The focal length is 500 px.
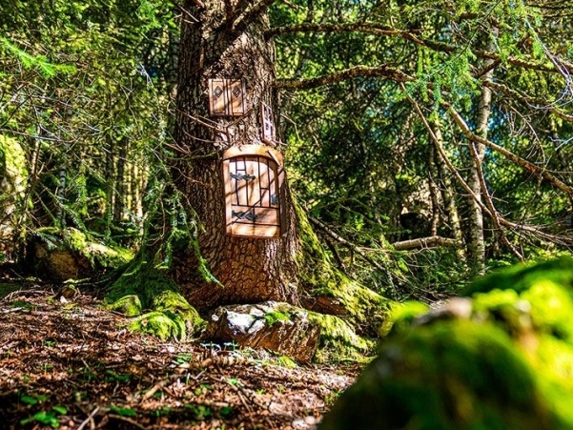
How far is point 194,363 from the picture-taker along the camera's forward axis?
140 inches

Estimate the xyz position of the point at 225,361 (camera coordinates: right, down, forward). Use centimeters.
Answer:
(-44, 106, 374)

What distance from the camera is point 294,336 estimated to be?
469cm

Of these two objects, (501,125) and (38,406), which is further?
(501,125)

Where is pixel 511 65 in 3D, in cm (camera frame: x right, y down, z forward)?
(209, -139, 450)

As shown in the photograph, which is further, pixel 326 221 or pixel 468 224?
pixel 468 224

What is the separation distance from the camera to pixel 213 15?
5.14 m

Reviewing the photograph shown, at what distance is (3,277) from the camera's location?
6.32 meters

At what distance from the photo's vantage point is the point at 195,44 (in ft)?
16.8

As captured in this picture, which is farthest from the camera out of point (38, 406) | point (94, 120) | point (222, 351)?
point (94, 120)

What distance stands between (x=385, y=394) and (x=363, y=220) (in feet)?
21.6

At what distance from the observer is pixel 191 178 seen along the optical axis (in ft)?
15.6

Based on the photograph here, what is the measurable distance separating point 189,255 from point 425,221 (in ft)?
21.0

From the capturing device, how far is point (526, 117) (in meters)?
4.63

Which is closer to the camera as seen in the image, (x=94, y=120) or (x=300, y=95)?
(x=94, y=120)

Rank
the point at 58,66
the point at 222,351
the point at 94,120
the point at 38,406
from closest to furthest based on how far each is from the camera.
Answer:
the point at 38,406, the point at 58,66, the point at 222,351, the point at 94,120

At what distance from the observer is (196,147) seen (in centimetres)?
503

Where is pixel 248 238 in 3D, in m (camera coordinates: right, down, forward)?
(-0.36, 0.23, 4.89)

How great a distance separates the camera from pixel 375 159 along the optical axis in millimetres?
8065

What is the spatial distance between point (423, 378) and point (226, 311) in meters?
3.64

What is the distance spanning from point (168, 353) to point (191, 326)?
800 mm

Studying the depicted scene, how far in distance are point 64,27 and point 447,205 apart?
7.21m

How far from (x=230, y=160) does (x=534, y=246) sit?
13.6 ft
